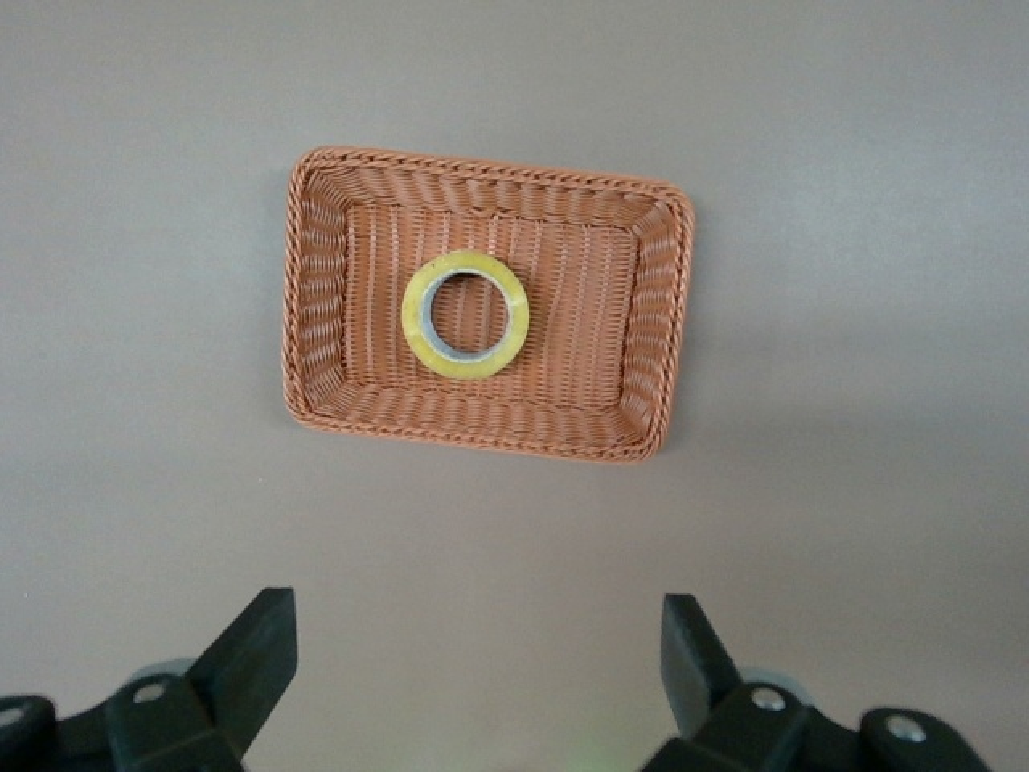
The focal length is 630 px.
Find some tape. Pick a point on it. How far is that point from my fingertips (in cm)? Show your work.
Where the fingertips would meet: at (480, 628), depth ≈ 16.4 cm
Tape: at (467, 365), depth ≈ 56.0 cm
Forward = object depth − fingertip depth = 56.0 − 16.4 = 39.6 cm
Right of the fingertips ≈ -3.7 cm
Down from the fingertips ≈ -8.6 cm
Total distance = √(forward² + right² + down²) = √(39.6² + (-3.7)² + (-8.6)²) = 40.7 cm
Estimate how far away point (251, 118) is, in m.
0.571
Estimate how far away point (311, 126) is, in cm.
57.2
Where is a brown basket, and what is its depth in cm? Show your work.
Position in the image: (595, 245)
Opposite edges: (285, 283), (682, 326)
Apparent span = √((682 − 285)² + (326 − 283)²) = 399 px
Actual span ≈ 34.3 cm
Depth = focal length × actual span / apparent span = 630 × 34.3 / 399 = 54.2 cm
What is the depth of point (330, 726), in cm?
68.3
